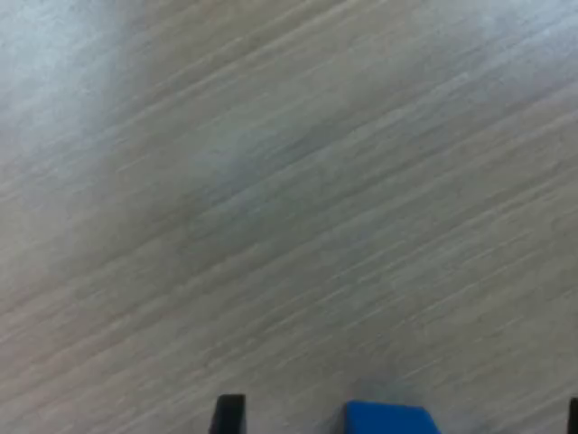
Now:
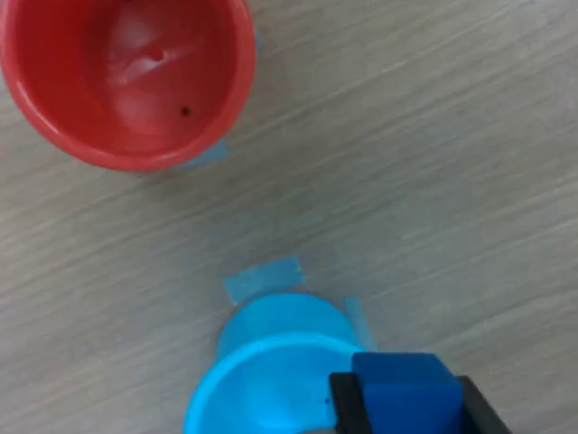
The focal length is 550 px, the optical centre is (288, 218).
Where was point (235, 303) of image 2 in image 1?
out of view
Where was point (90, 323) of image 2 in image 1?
out of view
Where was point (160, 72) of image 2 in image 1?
out of view
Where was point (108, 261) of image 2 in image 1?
out of view
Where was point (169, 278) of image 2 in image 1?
out of view
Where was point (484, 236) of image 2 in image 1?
out of view
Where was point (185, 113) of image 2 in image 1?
out of view
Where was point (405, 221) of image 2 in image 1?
out of view
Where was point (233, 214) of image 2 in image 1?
out of view
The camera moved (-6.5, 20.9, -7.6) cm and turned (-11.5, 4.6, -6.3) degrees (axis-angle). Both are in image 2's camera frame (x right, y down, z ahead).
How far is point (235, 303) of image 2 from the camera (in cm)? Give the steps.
Match in image 1: out of view, so can't triangulate
Depth by eye ≈ 31.3 cm
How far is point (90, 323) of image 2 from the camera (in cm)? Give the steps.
Match in image 1: out of view, so can't triangulate
Depth by eye ≈ 31.1 cm
